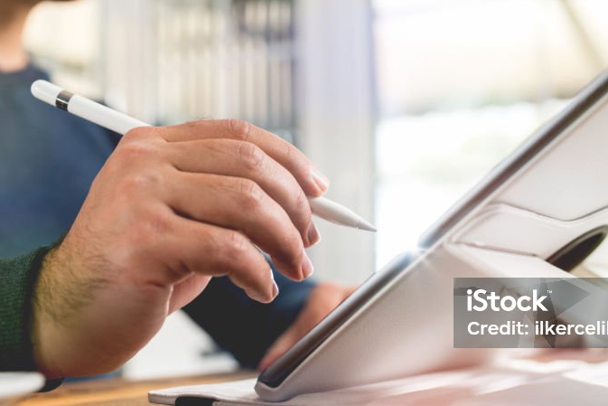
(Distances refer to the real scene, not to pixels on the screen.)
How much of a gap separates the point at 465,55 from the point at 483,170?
1.13 feet

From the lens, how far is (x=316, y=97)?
187cm

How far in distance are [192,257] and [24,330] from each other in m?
0.13

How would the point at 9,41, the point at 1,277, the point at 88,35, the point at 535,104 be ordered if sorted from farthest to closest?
the point at 88,35
the point at 535,104
the point at 9,41
the point at 1,277

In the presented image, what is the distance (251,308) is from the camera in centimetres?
97

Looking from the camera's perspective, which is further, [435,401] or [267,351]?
[267,351]

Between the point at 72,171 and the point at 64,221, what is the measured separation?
0.08 meters

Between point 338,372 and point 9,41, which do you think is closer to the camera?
point 338,372

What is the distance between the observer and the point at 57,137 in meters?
1.13

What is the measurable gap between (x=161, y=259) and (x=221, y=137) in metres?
0.08

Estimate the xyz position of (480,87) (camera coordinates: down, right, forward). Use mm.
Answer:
(-321, 489, 1911)

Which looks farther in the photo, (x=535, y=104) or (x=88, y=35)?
(x=88, y=35)

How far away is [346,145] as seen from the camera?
1.82 m

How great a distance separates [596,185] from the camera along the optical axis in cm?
40

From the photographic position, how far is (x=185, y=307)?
104 centimetres

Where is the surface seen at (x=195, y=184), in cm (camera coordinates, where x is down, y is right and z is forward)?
(-1, -6, 40)

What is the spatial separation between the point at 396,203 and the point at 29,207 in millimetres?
1057

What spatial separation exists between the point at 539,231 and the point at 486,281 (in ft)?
0.23

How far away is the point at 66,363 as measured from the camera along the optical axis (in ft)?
1.56

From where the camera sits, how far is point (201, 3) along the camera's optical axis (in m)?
2.22

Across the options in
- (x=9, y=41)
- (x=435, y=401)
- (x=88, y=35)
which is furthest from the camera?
(x=88, y=35)

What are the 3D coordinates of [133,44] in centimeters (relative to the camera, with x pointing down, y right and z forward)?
(-48, -51, 218)

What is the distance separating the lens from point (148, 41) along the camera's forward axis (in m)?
2.20
